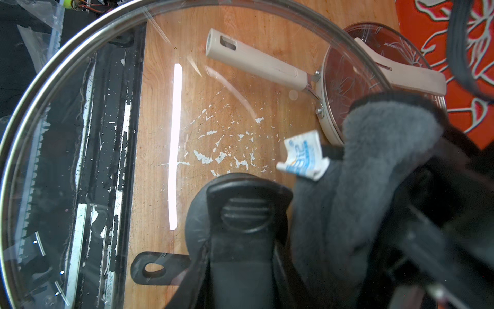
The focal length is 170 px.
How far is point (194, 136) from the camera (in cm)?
32.8
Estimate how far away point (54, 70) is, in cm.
10.3
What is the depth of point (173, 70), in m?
0.34
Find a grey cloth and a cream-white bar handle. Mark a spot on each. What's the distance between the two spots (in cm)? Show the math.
Grey cloth: at (391, 131), depth: about 6.6 cm
Cream-white bar handle: at (225, 48), depth: about 22.9 cm
Offset across the image: about 14.3 cm
Depth offset = 22.9 - 6.6 = 16.3 cm
Distance = sqrt(offset across the image^2 + depth offset^2) = sqrt(14.3^2 + 16.3^2) = 21.7 cm
